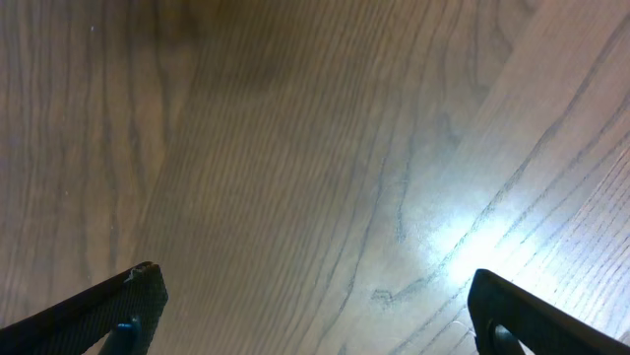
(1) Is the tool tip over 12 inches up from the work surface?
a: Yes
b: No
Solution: b
